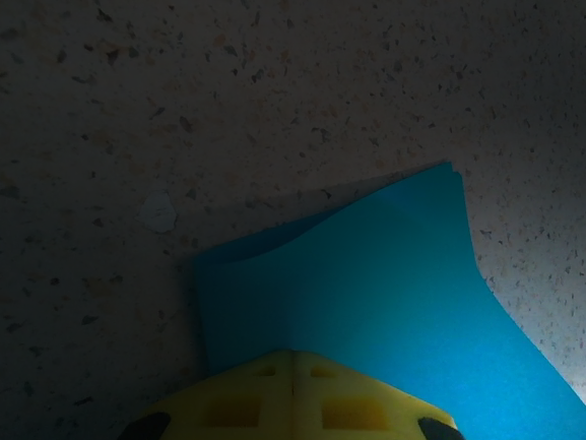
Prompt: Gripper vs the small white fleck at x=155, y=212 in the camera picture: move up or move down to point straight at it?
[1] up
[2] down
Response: [1]

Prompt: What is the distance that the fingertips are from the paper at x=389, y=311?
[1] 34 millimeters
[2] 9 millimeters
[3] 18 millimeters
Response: [1]

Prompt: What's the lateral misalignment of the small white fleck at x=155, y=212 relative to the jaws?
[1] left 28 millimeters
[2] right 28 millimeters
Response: [1]

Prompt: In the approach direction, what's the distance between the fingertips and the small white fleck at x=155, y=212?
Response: 6 millimeters

